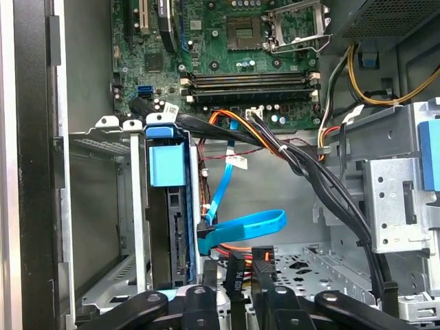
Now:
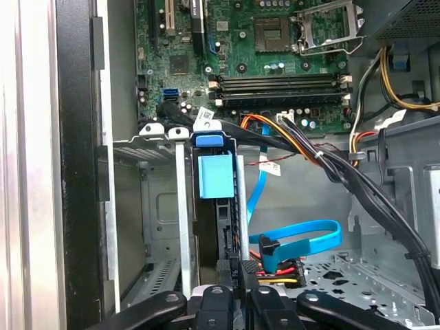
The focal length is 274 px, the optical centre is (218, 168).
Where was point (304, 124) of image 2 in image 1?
[274, 119]
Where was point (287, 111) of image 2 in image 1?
[256, 107]
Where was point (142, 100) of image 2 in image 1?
[117, 96]
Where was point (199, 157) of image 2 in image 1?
[150, 148]
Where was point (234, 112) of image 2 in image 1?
[205, 108]
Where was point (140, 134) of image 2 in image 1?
[96, 126]
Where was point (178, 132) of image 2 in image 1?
[132, 124]
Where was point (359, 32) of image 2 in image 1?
[326, 31]
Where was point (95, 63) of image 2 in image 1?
[52, 59]
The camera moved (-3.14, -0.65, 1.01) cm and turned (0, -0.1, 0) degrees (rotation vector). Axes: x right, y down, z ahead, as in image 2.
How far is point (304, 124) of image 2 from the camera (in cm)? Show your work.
Match in image 1: (274, 119)
Lens distortion: small
Corrected for the turn = (274, 119) rotated by (0, 0.1, 0) degrees = (274, 119)
Disparity in x = 274 - 304 = -30 px
Pixels from centre = 274 - 218 = 56 px
Depth = (focal length × move right - pixels from centre × move ahead) / disparity = (274 × (-3.14) - 56 × 1.01) / (-30) = (-860.36 - 56.56) / (-30) = -916.92 / (-30) = 30.6 cm
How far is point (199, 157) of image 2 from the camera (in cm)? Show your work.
Match in image 1: (150, 148)
Lens distortion: small
Corrected for the turn = (150, 148) rotated by (0, 0.1, 0) degrees = (151, 148)
Disparity in x = 151 - 199 = -48 px
Pixels from centre = 151 - 218 = -67 px
Depth = (focal length × move right - pixels from centre × move ahead) / disparity = (274 × (-3.14) - (-67) × 1.01) / (-48) = (-860.36 - (-67.67)) / (-48) = -792.69 / (-48) = 16.5 cm
